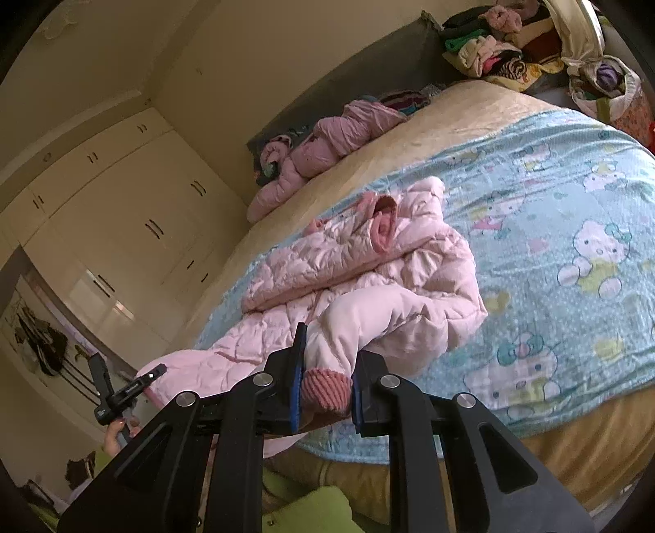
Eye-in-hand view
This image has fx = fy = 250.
1. If you measured straight from point column 412, row 404 to point column 144, row 147 with a ruler, what would you get? [m] Leave out the unit.
3.18
2. Could you estimate how far point column 144, row 147 is from the camera? [m] Leave out the unit.
2.03
3. Depth check: which is nearer the camera, point column 199, row 252 or point column 412, row 404?
point column 412, row 404
